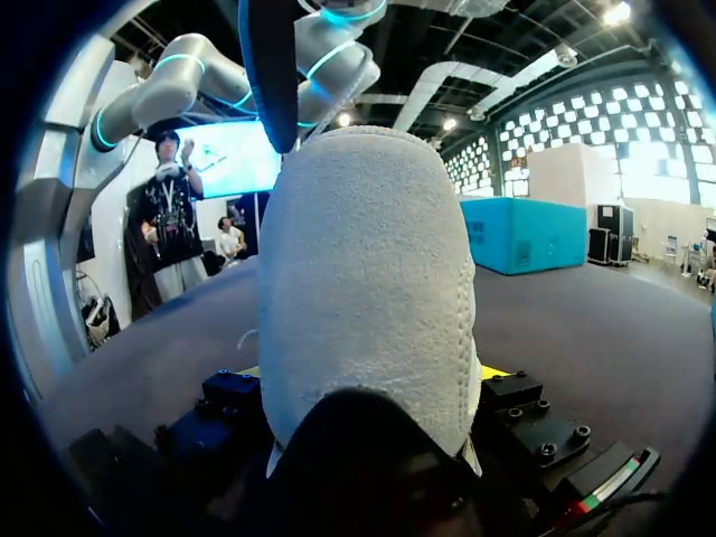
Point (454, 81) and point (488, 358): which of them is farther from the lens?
point (454, 81)
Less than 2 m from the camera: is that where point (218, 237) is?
No.
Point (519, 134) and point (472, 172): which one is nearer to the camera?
point (519, 134)
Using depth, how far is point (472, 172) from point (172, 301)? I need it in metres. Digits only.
7.77
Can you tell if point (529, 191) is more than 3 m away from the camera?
Yes.
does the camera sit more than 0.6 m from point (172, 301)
No.
